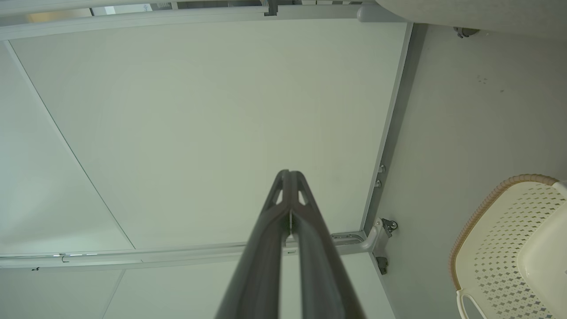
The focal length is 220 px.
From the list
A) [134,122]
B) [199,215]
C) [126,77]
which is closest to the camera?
[126,77]

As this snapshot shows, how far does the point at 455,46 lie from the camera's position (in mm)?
551

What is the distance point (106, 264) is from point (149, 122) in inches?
30.59

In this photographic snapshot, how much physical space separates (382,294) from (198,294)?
29.23 inches

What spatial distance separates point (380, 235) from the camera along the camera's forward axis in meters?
0.95

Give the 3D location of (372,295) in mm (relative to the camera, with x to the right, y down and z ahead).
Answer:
(357, 540, 846)

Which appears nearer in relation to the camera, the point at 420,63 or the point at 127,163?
the point at 420,63

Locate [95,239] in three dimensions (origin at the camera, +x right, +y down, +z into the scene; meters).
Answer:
(-0.902, 0.389, 1.017)

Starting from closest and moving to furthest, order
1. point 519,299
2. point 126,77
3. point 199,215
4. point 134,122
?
point 519,299
point 126,77
point 134,122
point 199,215

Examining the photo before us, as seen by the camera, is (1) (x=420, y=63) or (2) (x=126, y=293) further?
(2) (x=126, y=293)

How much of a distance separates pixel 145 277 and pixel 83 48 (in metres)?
0.91

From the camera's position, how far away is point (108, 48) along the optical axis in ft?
2.01

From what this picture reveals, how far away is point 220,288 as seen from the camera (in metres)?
0.89

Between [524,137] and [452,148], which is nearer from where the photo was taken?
[524,137]

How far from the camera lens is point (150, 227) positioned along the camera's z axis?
1.00 metres

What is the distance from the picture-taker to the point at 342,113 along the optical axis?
0.77m

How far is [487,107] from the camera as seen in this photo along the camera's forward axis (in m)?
0.48

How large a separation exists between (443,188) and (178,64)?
87.9 cm

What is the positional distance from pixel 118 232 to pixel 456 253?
4.177 ft

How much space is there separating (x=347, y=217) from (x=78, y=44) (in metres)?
1.19

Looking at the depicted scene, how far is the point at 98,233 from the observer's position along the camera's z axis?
995 millimetres

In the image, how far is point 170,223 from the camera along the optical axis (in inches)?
39.14

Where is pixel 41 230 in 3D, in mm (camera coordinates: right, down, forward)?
(-1133, 336, 965)
